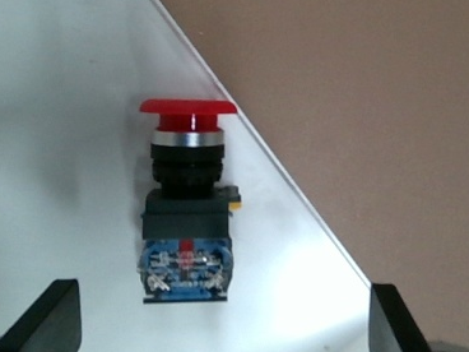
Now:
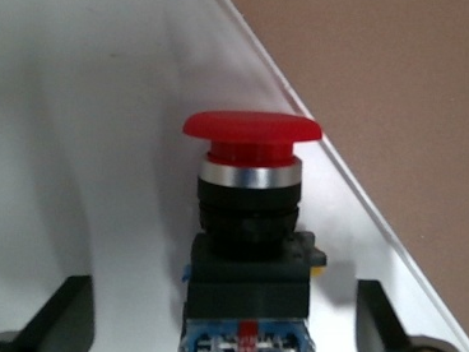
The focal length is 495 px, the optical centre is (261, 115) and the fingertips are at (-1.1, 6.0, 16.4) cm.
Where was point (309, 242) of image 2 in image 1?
[233, 189]
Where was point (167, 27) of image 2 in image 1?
[129, 39]
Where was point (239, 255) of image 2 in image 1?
[180, 195]
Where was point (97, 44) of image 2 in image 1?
[77, 53]
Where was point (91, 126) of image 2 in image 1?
[73, 112]
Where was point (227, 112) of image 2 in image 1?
[171, 98]
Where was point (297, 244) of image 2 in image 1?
[224, 189]
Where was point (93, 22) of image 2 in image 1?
[74, 37]
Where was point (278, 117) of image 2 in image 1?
[207, 100]
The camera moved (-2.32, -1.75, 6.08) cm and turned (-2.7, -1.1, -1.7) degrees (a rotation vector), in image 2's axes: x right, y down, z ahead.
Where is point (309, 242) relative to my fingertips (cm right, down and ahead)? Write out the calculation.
In image 1: (233, 189)
Lens distortion: small
Without the rotation = (233, 189) rotated by (2.7, 1.1, 1.7) degrees = (241, 165)
Shift in y = 165 - 242 = -77 px
Pixels from centre = 165 - 115 = 50 px
Depth = (focal length * move down - pixels from centre * move ahead) / shift = (495 * (-1.75) - 50 * 6.08) / (-77) = (-866.25 - 304) / (-77) = -1170.25 / (-77) = 15.2 cm
Right of the camera = (x - centre x) * depth / focal length = (309 - 261) * 15.2 / 495 = 1.5 cm
Down from the camera = (y - centre y) * depth / focal length = (242 - 115) * 15.2 / 495 = 3.9 cm
From the fingertips = (right, down, depth) - fingertips = (1.5, 3.9, 15.2) - (-1.1, 6.0, 16.4) = (2.6, -2.1, -1.2) cm
Between the fingers? no
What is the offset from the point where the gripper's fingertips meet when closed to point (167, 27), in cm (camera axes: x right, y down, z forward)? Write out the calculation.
In image 1: (129, 39)
Lens distortion: small
Without the rotation = (129, 39) rotated by (2.7, 1.1, 1.7) degrees = (141, 12)
Shift in x = 141 - 167 = -26 px
Pixels from centre = 141 - 261 = -120 px
Depth = (focal length * move right - pixels from centre * move ahead) / shift = (495 * (-2.32) - (-120) * 6.08) / (-26) = (-1148.4 - (-729.6)) / (-26) = -418.8 / (-26) = 16.1 cm
Right of the camera = (x - centre x) * depth / focal length = (167 - 261) * 16.1 / 495 = -3.1 cm
Down from the camera = (y - centre y) * depth / focal length = (27 - 115) * 16.1 / 495 = -2.9 cm
From the fingertips = (right, down, depth) - fingertips = (-3.1, -2.9, 16.1) - (-1.1, 6.0, 16.4) = (-2.0, -8.9, -0.3) cm
Between the fingers? no
